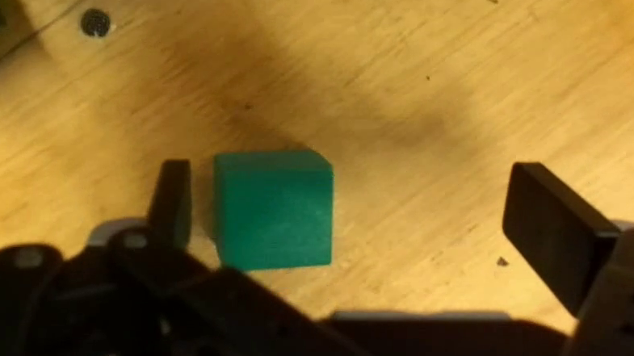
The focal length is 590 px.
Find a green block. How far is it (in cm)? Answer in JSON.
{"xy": [272, 186], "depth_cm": 17.5}
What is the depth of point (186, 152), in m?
0.195
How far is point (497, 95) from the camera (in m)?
0.207
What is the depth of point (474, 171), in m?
0.210
